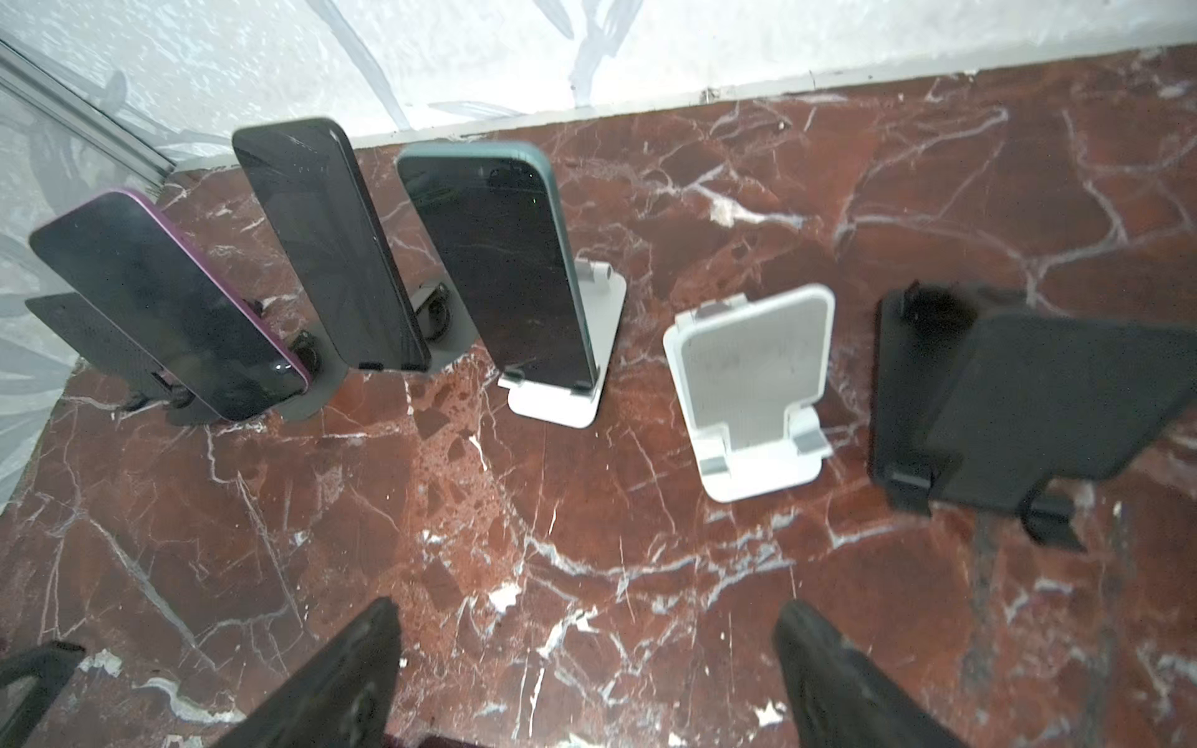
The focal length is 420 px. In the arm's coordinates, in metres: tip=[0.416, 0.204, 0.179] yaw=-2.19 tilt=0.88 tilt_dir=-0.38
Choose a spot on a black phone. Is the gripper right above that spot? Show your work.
Black phone: pixel (323, 245)
Spot straight below the gripper: (665, 581)
Offset right in the image ≈ -0.184 m
Offset up in the image ≈ 0.175 m
Image right, in the arm's axes = (cos(yaw), sin(yaw)) = (cos(-2.19), sin(-2.19)) = (-0.580, -0.814)
Image up, in the arm's axes = (-sin(yaw), cos(yaw)) = (0.814, -0.580)
Move = offset right · image right + offset up · image up = -0.184 · (-0.580, -0.814) + 0.175 · (0.814, -0.580) = (0.249, 0.048) m
Target = tip + move = (0.416, 0.204) + (0.249, 0.048) = (0.665, 0.252) m
Distance to move = √(0.249² + 0.048²) = 0.254 m
Lined up (within 0.02 m)? 0.254 ≥ 0.02, so no
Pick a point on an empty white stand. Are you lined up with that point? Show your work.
Empty white stand: pixel (755, 389)
Spot straight below the gripper: (665, 581)
Offset right in the image ≈ 0.054 m
Offset up in the image ≈ 0.081 m
Image right, in the arm's axes = (cos(yaw), sin(yaw)) = (cos(-2.19), sin(-2.19)) = (-0.580, -0.814)
Image up, in the arm's axes = (-sin(yaw), cos(yaw)) = (0.814, -0.580)
Move = offset right · image right + offset up · image up = 0.054 · (-0.580, -0.814) + 0.081 · (0.814, -0.580) = (0.035, -0.091) m
Target = tip + move = (0.416, 0.204) + (0.035, -0.091) = (0.451, 0.113) m
Distance to move = √(0.035² + (-0.091)²) = 0.097 m
Lined up (within 0.02 m)? 0.097 ≥ 0.02, so no
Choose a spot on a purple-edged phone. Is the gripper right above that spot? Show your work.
Purple-edged phone: pixel (169, 311)
Spot straight below the gripper: (665, 581)
Offset right in the image ≈ -0.293 m
Offset up in the image ≈ 0.146 m
Image right, in the arm's axes = (cos(yaw), sin(yaw)) = (cos(-2.19), sin(-2.19)) = (-0.580, -0.814)
Image up, in the arm's axes = (-sin(yaw), cos(yaw)) = (0.814, -0.580)
Move = offset right · image right + offset up · image up = -0.293 · (-0.580, -0.814) + 0.146 · (0.814, -0.580) = (0.289, 0.154) m
Target = tip + move = (0.416, 0.204) + (0.289, 0.154) = (0.705, 0.358) m
Distance to move = √(0.289² + 0.154²) = 0.327 m
Lined up (within 0.02 m)? 0.327 ≥ 0.02, so no
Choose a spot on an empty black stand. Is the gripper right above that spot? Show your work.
Empty black stand: pixel (1010, 415)
Spot straight below the gripper: (665, 581)
Offset right in the image ≈ 0.148 m
Offset up in the image ≈ 0.063 m
Image right, in the arm's axes = (cos(yaw), sin(yaw)) = (cos(-2.19), sin(-2.19)) = (-0.580, -0.814)
Image up, in the arm's axes = (-sin(yaw), cos(yaw)) = (0.814, -0.580)
Move = offset right · image right + offset up · image up = 0.148 · (-0.580, -0.814) + 0.063 · (0.814, -0.580) = (-0.035, -0.157) m
Target = tip + move = (0.416, 0.204) + (-0.035, -0.157) = (0.381, 0.047) m
Distance to move = √((-0.035)² + (-0.157)²) = 0.161 m
Lined up (within 0.02 m)? 0.161 ≥ 0.02, so no
